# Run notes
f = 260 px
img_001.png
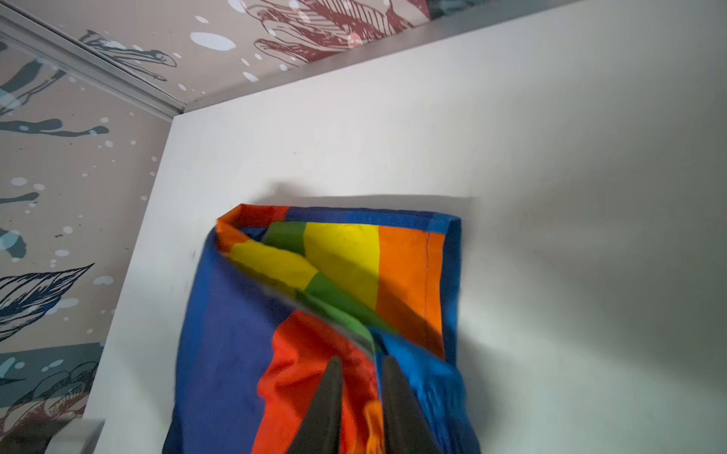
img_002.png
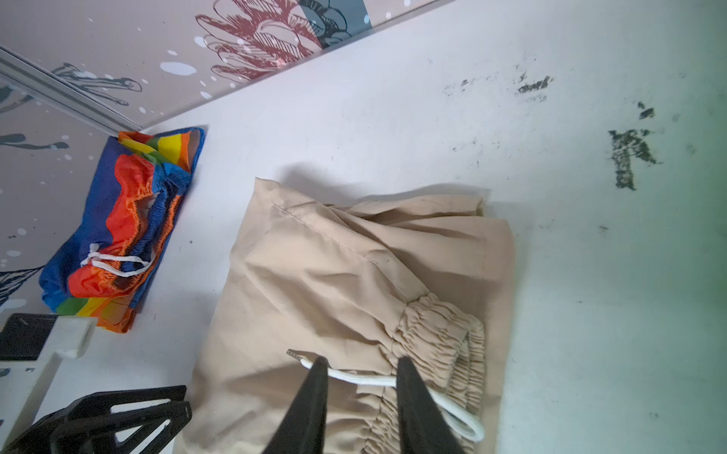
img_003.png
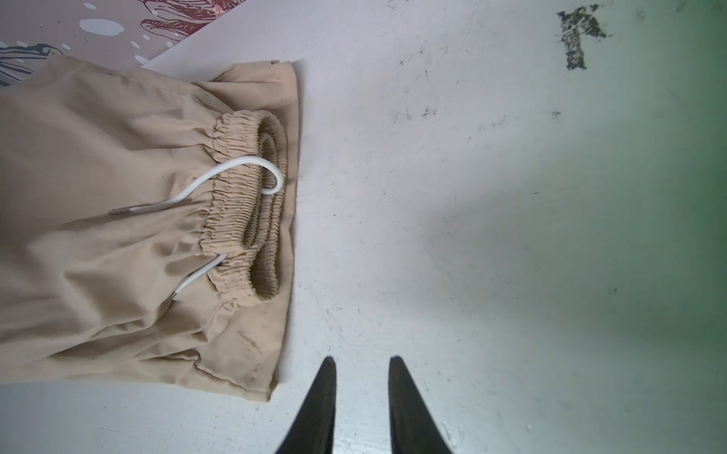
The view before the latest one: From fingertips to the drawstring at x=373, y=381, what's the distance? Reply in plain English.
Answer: The drawstring at x=373, y=381 lies roughly 9.5 cm from the fingertips.
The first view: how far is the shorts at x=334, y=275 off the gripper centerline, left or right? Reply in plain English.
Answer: The lateral shift required before the jaws line up with the shorts at x=334, y=275 is 1.9 cm to the left.
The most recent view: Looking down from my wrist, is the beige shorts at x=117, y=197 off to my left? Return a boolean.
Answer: true
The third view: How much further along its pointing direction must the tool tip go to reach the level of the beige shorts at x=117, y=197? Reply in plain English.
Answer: Along the tool axis, the beige shorts at x=117, y=197 sits beyond the tool tip by 15.4 cm.
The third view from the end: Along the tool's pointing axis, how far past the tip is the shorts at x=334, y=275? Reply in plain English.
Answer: Moving straight along its axis, the tool tip reaches the level of the shorts at x=334, y=275 after 9.3 cm.
